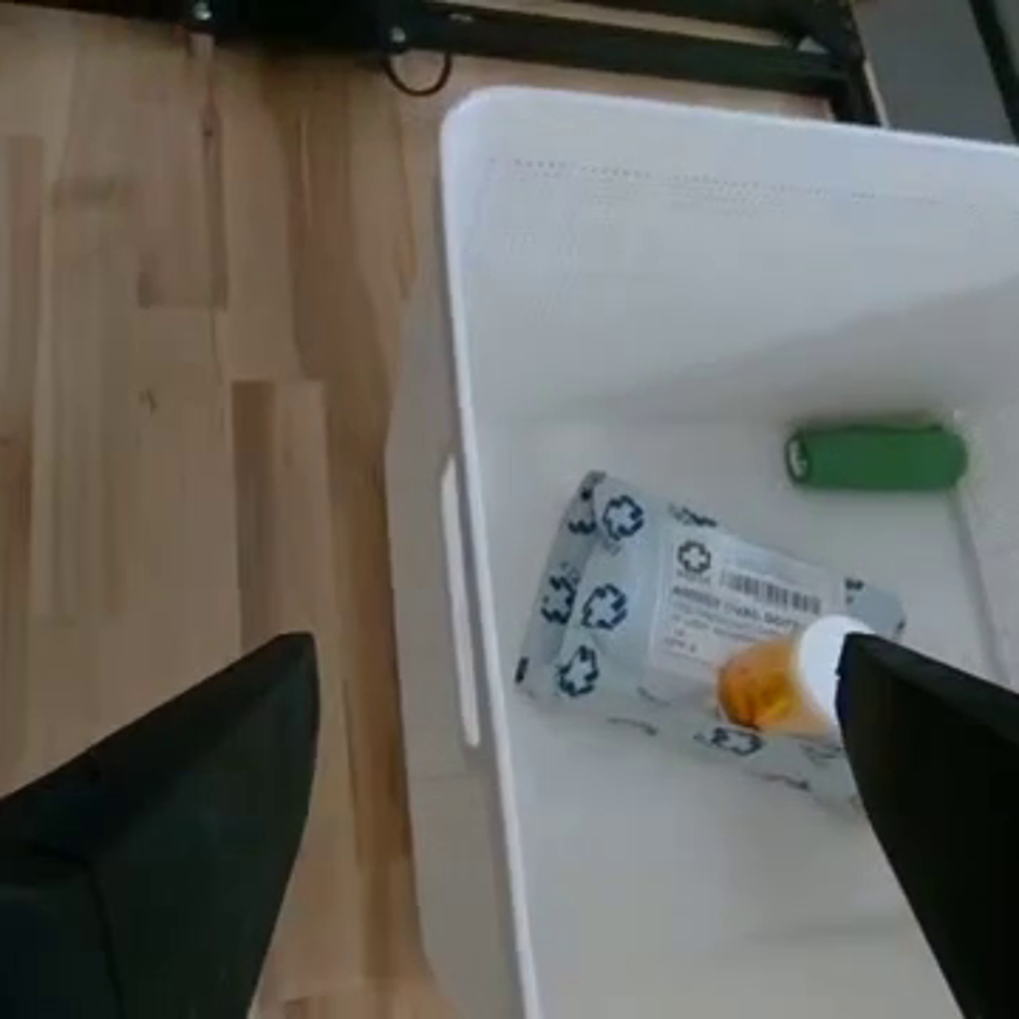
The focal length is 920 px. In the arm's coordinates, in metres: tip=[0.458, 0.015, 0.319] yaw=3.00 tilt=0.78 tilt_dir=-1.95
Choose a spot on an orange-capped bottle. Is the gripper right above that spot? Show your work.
Orange-capped bottle: pixel (788, 675)
Going straight down, the gripper lands at: (362, 824)
Offset right in the picture ≈ 0.155 m
Offset up in the picture ≈ 0.052 m
Picture right, in the arm's axes = (cos(yaw), sin(yaw)) = (cos(3.00), sin(3.00)) = (-0.990, 0.141)
Picture up, in the arm's axes = (-sin(yaw), cos(yaw)) = (-0.141, -0.990)
Move = offset right × picture right + offset up × picture up = 0.155 × (-0.990, 0.141) + 0.052 × (-0.141, -0.990) = (-0.161, -0.030) m
Goal = tip + move = (0.458, 0.015) + (-0.161, -0.030) = (0.297, -0.015) m
Distance to move = √((-0.161)² + (-0.030)²) = 0.164 m
Lined up (within 0.02 m)? 0.164 ≥ 0.02, so no
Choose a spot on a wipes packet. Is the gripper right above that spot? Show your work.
Wipes packet: pixel (675, 624)
Going straight down, the gripper lands at: (362, 824)
Offset right in the picture ≈ 0.134 m
Offset up in the picture ≈ 0.087 m
Picture right, in the arm's axes = (cos(yaw), sin(yaw)) = (cos(3.00), sin(3.00)) = (-0.990, 0.141)
Picture up, in the arm's axes = (-sin(yaw), cos(yaw)) = (-0.141, -0.990)
Move = offset right × picture right + offset up × picture up = 0.134 × (-0.990, 0.141) + 0.087 × (-0.141, -0.990) = (-0.145, -0.067) m
Goal = tip + move = (0.458, 0.015) + (-0.145, -0.067) = (0.313, -0.052) m
Distance to move = √((-0.145)² + (-0.067)²) = 0.160 m
Lined up (within 0.02 m)? 0.160 ≥ 0.02, so no
